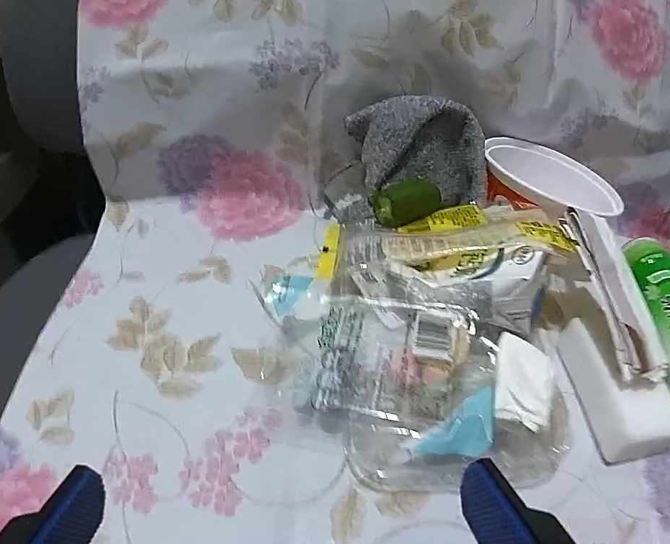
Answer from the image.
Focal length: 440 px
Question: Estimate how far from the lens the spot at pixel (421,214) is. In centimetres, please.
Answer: 35 centimetres

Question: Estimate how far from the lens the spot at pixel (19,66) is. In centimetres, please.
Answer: 34 centimetres

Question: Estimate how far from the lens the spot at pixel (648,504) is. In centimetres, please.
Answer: 21 centimetres

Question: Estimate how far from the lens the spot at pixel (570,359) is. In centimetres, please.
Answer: 28 centimetres

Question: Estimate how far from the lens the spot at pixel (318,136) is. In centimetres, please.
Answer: 40 centimetres

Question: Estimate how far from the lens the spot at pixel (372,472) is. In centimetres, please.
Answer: 23 centimetres

